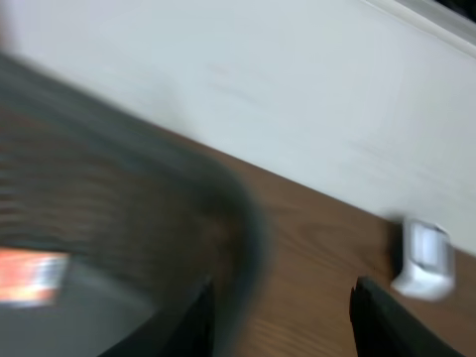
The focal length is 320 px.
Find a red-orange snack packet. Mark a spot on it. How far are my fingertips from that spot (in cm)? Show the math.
Where the fingertips would meet: pixel (277, 293), depth: about 9.5 cm
Red-orange snack packet: pixel (13, 277), depth: about 37.7 cm
Forward = object depth - fingertip depth = 37.7 - 9.5 = 28.2 cm
Right of the fingertips: about -31.6 cm
Down from the fingertips: about 8.2 cm
Straight-line distance = sqrt(forward^2 + right^2 + down^2) = sqrt(28.2^2 + (-31.6)^2 + 8.2^2) = 43.1 cm
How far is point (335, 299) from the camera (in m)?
0.54
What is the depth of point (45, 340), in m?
0.36
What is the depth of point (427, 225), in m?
0.61
